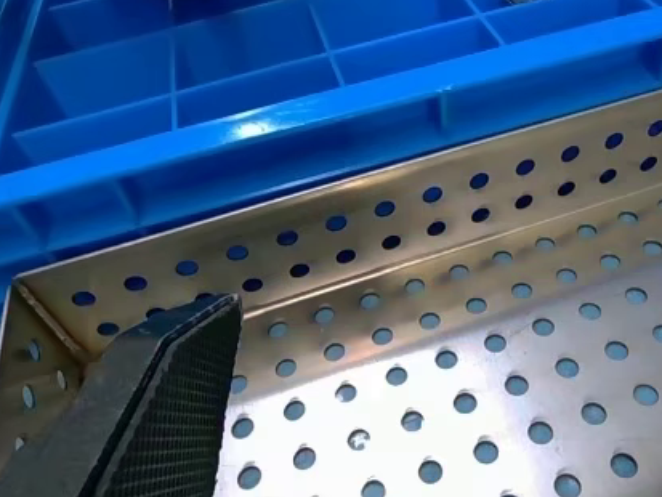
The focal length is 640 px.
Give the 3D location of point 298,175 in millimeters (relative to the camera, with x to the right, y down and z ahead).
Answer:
(-9, -21, 186)

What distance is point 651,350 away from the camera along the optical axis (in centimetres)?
17.2

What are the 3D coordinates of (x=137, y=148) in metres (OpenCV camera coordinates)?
(-0.053, -0.027, 0.177)

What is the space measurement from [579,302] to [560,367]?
0.079 ft

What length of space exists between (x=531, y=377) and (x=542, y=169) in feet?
0.218

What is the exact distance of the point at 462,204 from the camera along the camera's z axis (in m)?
0.197

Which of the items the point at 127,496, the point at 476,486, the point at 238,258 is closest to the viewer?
the point at 127,496

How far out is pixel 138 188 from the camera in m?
0.185

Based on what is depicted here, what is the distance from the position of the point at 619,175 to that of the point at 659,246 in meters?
0.027

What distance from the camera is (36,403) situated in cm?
17.1

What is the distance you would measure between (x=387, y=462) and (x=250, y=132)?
0.096 m

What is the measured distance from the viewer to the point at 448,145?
0.614 feet

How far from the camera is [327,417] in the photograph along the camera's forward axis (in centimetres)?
17.8

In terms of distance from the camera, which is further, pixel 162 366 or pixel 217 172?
pixel 217 172

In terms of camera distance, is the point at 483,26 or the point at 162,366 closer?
the point at 162,366

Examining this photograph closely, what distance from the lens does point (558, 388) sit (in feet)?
0.558

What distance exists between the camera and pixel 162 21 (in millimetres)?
301

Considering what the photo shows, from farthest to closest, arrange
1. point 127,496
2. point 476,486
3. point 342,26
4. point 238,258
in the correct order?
point 342,26 > point 238,258 > point 476,486 > point 127,496

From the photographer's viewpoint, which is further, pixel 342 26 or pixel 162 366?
pixel 342 26

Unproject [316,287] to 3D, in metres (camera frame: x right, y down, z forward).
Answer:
(-0.004, 0.013, 0.208)

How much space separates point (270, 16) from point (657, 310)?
7.61 inches

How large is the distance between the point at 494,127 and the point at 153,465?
5.87 inches

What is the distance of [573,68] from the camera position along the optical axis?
0.183 m
